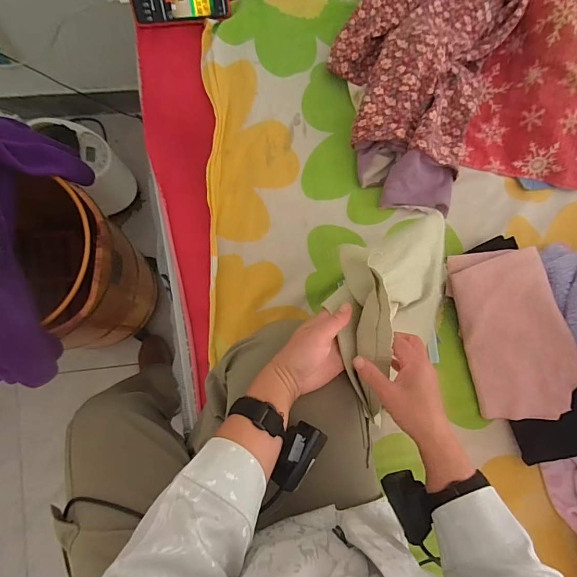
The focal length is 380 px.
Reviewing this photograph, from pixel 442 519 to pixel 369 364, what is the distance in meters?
0.166

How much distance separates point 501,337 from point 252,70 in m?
0.585

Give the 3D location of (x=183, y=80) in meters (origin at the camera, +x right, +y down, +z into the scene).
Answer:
(-0.170, -0.333, 0.672)

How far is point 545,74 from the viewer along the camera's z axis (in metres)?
0.643

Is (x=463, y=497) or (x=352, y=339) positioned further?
(x=352, y=339)

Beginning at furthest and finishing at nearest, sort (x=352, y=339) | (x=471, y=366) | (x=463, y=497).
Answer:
(x=471, y=366)
(x=352, y=339)
(x=463, y=497)

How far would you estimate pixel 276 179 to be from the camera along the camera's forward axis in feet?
2.111

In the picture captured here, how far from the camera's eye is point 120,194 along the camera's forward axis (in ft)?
3.357

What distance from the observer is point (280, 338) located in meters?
0.465

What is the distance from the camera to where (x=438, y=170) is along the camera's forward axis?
0.630 m

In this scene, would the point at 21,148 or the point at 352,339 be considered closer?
the point at 352,339

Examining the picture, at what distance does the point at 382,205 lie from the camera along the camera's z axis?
0.636 metres

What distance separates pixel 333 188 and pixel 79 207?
41.1cm

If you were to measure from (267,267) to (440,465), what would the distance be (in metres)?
0.380

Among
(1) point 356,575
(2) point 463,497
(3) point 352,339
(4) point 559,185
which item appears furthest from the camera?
(4) point 559,185

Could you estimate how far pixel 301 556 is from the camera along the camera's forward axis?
0.270m

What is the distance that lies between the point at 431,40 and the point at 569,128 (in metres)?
0.267

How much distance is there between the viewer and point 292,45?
0.681 m

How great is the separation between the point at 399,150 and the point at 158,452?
0.576m

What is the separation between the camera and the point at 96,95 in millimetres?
1099

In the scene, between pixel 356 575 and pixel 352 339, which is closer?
pixel 356 575

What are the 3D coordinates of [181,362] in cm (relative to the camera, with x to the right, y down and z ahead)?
(-16.9, 12.0, 60.4)

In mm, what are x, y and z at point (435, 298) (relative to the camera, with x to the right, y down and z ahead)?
(215, 17, 553)
